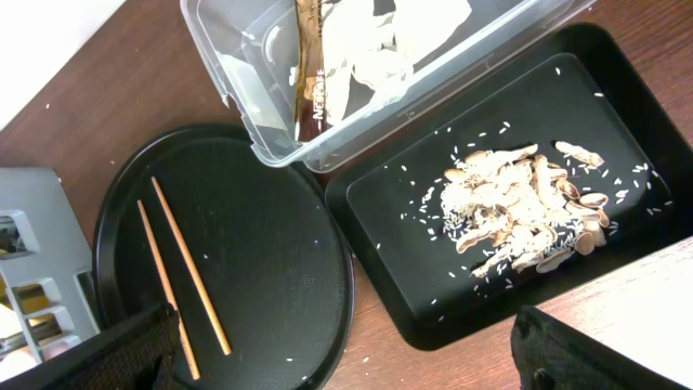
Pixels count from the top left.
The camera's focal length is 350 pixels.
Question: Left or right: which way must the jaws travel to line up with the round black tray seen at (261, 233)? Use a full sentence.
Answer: For alignment with the round black tray seen at (261, 233), the direction of travel is left.

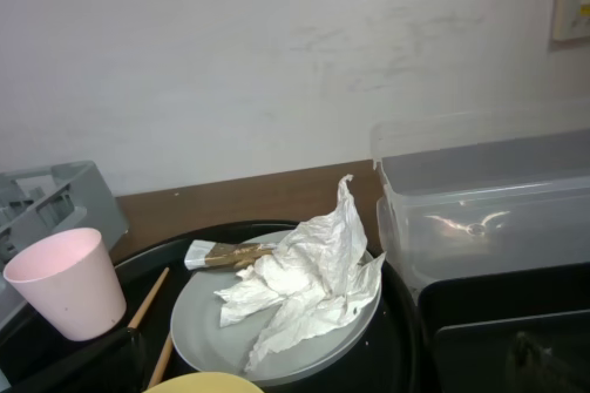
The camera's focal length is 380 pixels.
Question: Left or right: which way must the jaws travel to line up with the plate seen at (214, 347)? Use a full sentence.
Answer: For alignment with the plate seen at (214, 347), the direction of travel is left.

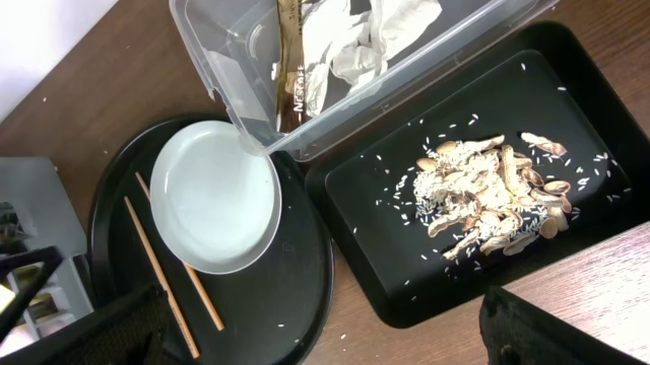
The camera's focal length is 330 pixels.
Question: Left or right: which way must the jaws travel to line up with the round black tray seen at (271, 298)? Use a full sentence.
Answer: For alignment with the round black tray seen at (271, 298), the direction of travel is left.

